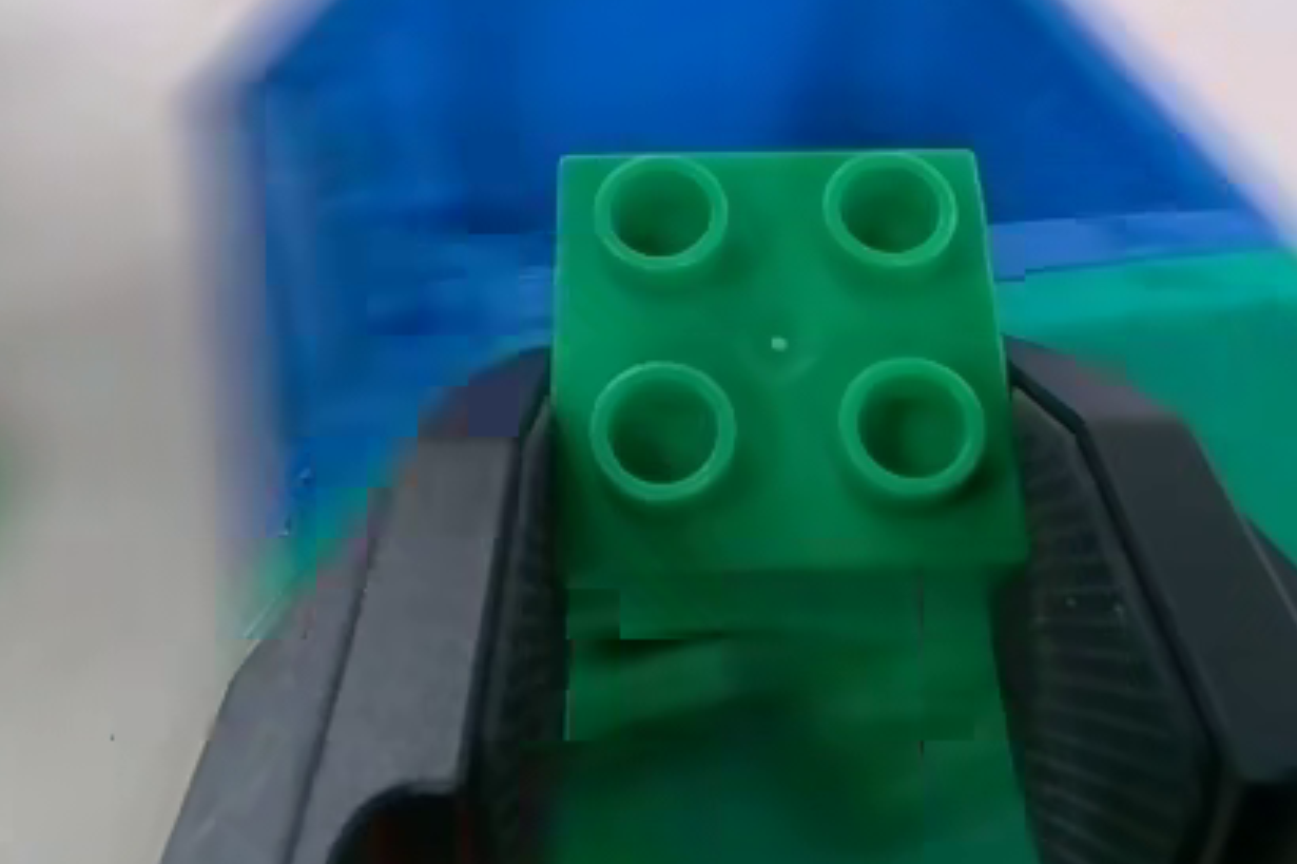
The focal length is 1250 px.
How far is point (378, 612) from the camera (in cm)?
6.4
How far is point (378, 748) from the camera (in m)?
0.06
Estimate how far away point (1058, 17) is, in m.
0.26
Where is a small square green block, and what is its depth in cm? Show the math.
Pixel: (779, 387)
Edges: (554, 376), (1002, 353)
Apparent size = sqrt((1002 - 554)^2 + (376 - 353)^2) = 449 px
True size: about 3.0 cm
Depth = focal length * true size / apparent size = 1250 * 3.0 / 449 = 8.4 cm
